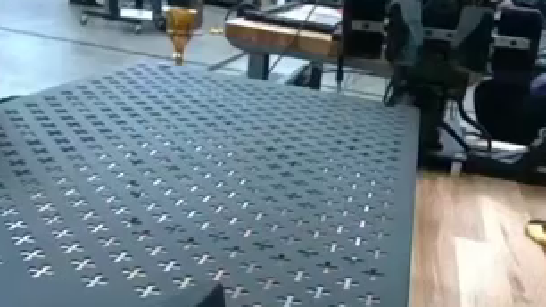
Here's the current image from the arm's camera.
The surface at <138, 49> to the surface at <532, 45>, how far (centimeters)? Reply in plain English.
Straight-line distance, the surface at <138, 49> to the surface at <532, 45>: 366.0 centimeters.

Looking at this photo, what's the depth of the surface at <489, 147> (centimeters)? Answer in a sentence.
From the look of it, the surface at <489, 147> is 75.3 centimeters from the camera.

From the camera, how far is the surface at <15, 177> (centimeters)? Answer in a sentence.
The surface at <15, 177> has a depth from the camera of 24.4 centimeters.

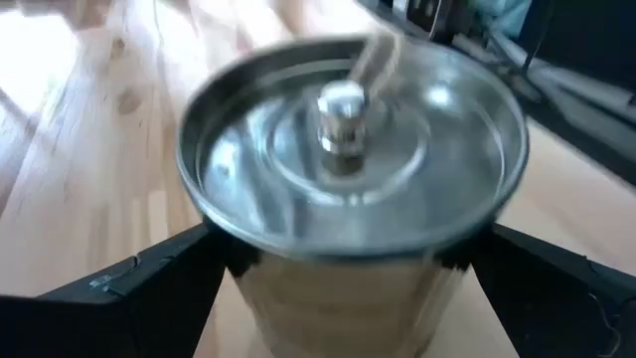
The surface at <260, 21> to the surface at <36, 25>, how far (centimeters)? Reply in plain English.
Straight-line distance, the surface at <260, 21> to the surface at <36, 25>: 30.7 centimeters.

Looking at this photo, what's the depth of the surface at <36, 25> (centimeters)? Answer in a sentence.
From the look of it, the surface at <36, 25> is 42.2 centimeters from the camera.

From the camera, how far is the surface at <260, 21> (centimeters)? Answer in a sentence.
The surface at <260, 21> has a depth from the camera of 38.5 centimeters.

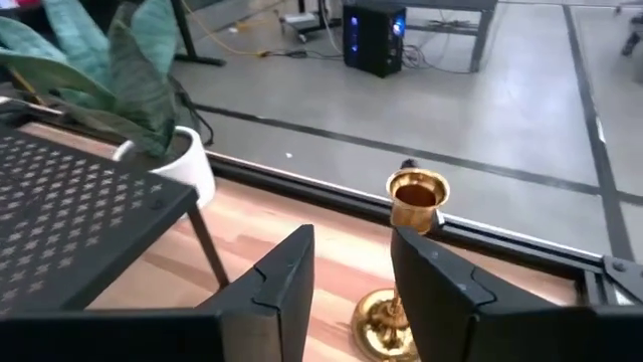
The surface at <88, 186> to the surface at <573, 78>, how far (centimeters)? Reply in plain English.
Straight-line distance, the surface at <88, 186> to the surface at <573, 78>: 306.5 centimeters.

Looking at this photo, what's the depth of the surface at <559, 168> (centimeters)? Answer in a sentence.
From the look of it, the surface at <559, 168> is 168.6 centimeters from the camera.

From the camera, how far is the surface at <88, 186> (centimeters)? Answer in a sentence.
The surface at <88, 186> has a depth from the camera of 22.6 centimeters.

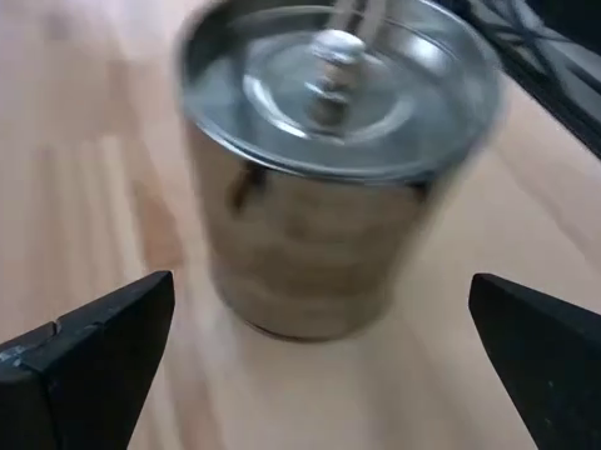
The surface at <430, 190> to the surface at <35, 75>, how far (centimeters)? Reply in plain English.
Straight-line distance, the surface at <430, 190> to the surface at <35, 75>: 24.8 centimeters.

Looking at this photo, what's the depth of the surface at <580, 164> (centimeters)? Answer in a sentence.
From the look of it, the surface at <580, 164> is 22.6 centimeters from the camera.

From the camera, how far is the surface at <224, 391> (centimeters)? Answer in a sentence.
The surface at <224, 391> has a depth from the camera of 13.8 centimeters.

